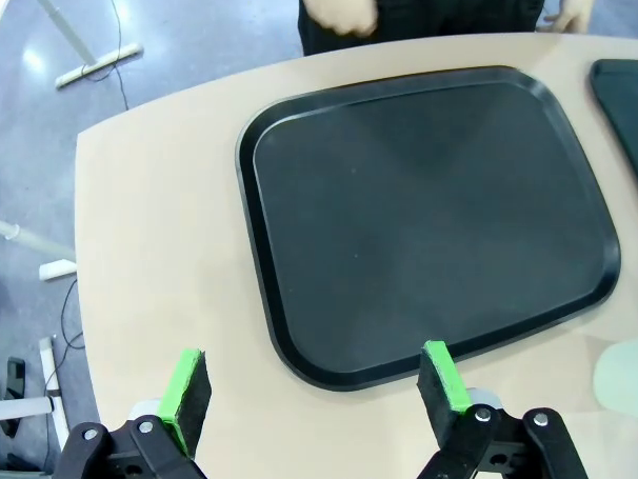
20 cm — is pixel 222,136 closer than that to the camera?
no
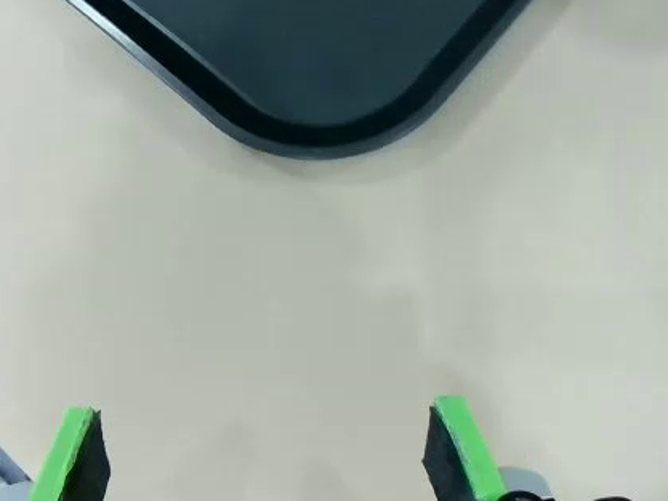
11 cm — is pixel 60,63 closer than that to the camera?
no
